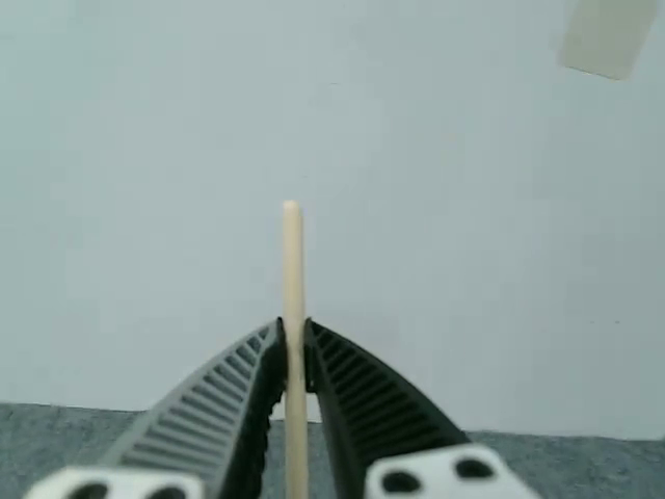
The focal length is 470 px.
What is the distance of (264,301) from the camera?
1.296 feet

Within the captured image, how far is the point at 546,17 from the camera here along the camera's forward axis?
0.334m

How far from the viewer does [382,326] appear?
0.416 m

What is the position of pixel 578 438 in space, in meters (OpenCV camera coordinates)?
(0.234, 0.179, 0.446)

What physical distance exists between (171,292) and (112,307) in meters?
0.049

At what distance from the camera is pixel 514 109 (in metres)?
0.357

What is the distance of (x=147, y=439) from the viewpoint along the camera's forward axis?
0.083m

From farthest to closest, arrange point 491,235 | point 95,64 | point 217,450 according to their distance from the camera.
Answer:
1. point 491,235
2. point 95,64
3. point 217,450

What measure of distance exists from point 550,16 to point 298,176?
0.696ft

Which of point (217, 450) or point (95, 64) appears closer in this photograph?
point (217, 450)

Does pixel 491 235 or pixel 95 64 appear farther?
pixel 491 235

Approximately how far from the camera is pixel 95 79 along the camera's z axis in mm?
324

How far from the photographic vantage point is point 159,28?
317 mm

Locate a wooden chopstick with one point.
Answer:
(292,313)

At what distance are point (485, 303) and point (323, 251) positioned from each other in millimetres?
154

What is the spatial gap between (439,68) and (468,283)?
7.03 inches

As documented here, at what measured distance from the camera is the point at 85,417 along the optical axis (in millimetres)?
406

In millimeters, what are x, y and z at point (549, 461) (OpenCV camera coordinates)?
(193, 187, 415)
